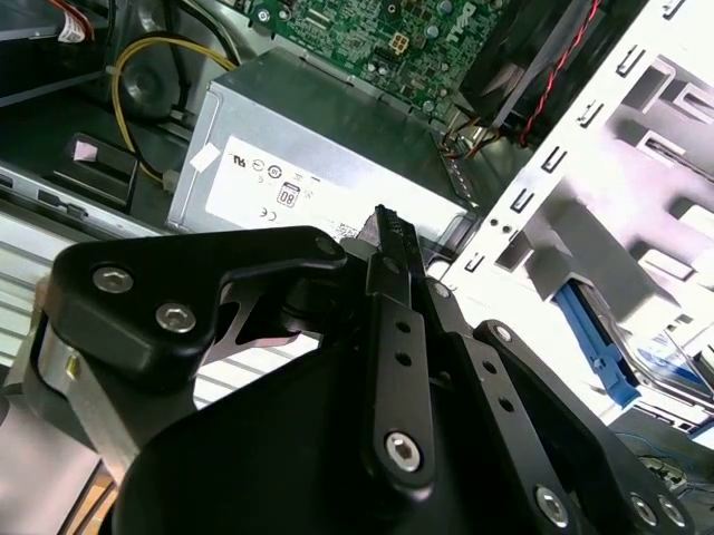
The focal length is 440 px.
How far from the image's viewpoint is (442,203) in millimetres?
215

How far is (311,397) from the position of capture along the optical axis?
0.248 feet

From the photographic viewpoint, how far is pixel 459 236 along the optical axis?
22.3 centimetres

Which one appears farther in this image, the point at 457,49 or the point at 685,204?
the point at 685,204

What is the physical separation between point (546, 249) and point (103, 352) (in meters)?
0.39

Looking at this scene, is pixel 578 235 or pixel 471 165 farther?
pixel 578 235

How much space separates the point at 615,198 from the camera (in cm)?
36.8

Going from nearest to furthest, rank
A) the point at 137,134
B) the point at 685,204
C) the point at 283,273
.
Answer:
1. the point at 283,273
2. the point at 137,134
3. the point at 685,204

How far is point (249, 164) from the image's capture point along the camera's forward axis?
8.21 inches

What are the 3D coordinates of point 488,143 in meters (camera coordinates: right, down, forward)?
(0.077, -0.071, 0.255)

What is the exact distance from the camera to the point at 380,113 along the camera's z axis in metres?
0.30

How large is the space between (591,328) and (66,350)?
34.1 centimetres

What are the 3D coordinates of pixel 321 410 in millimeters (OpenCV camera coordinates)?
(-6, 24, 73)

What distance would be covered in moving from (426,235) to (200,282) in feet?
0.51

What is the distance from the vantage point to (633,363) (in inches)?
11.48

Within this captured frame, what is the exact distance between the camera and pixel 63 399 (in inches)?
3.10

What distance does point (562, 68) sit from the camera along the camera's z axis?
17.8 cm

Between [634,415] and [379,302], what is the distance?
195.2cm

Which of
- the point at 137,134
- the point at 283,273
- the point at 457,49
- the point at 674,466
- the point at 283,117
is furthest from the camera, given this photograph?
the point at 674,466

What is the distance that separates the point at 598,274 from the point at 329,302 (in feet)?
0.86

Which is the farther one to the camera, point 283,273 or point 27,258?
point 27,258

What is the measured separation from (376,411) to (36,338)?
6.3cm

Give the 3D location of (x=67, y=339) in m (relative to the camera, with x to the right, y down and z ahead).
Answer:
(-0.047, 0.012, 0.071)
